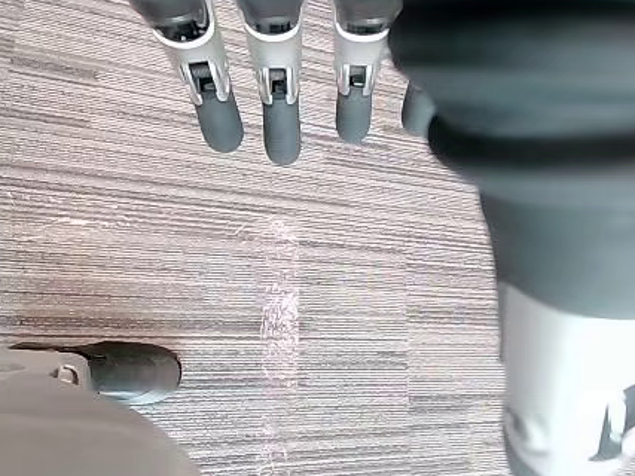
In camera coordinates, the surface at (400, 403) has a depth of 63 centimetres.
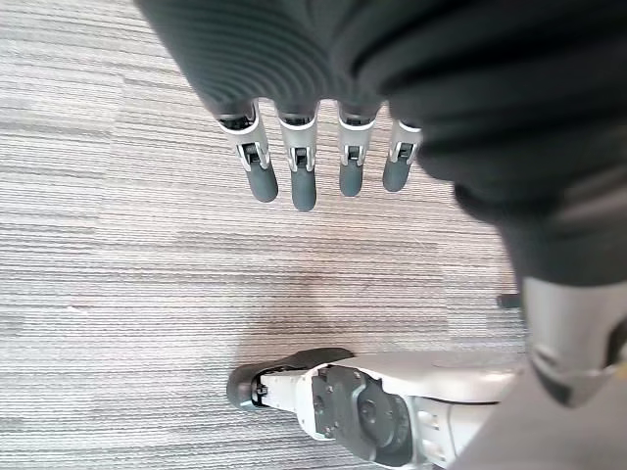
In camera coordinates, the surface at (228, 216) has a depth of 45 centimetres.
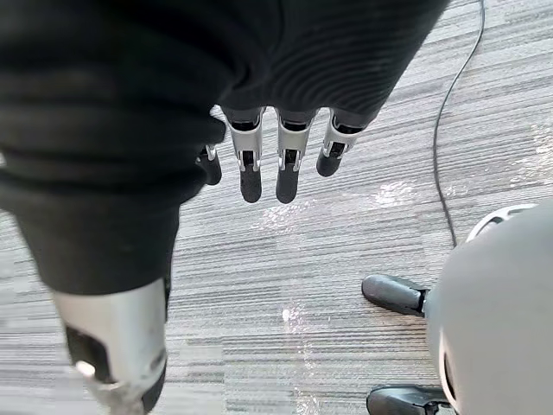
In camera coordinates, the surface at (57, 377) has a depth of 77 centimetres.
